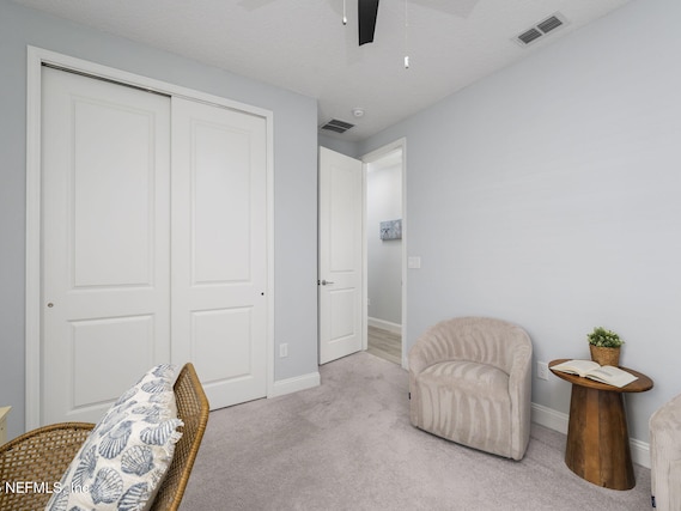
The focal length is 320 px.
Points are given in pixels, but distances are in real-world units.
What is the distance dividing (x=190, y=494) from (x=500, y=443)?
5.60ft

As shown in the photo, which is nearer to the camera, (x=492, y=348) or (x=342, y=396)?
(x=492, y=348)

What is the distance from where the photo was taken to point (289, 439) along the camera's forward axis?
2.10 meters

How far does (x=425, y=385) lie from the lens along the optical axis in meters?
2.13

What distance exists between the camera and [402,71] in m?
2.57

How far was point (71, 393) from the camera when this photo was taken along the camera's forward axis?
80.6 inches

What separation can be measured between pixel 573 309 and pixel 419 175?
1.81 m

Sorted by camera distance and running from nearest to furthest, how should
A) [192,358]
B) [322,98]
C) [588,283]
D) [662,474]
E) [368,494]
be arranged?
1. [662,474]
2. [368,494]
3. [588,283]
4. [192,358]
5. [322,98]

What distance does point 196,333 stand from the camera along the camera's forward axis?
8.16 feet

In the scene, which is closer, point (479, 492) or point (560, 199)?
point (479, 492)

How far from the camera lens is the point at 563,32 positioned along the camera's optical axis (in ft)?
6.98

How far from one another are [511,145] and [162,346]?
3.06m

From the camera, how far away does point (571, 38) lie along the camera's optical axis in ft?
6.97

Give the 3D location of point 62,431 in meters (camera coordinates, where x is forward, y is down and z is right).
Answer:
(1.14, 0.63, -1.00)

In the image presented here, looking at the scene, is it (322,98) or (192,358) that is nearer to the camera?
(192,358)

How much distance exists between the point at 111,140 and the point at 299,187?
1.42m

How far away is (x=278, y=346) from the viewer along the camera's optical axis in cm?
281

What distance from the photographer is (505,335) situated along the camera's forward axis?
2.25m

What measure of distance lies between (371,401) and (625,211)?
86.3 inches

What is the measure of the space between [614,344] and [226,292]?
103 inches

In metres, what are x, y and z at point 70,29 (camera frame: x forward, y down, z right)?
(2.03, -1.44, -1.72)

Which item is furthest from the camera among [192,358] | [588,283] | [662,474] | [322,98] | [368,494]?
[322,98]

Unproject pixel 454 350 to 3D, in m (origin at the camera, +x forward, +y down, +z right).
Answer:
(2.44, 0.72, 0.87)
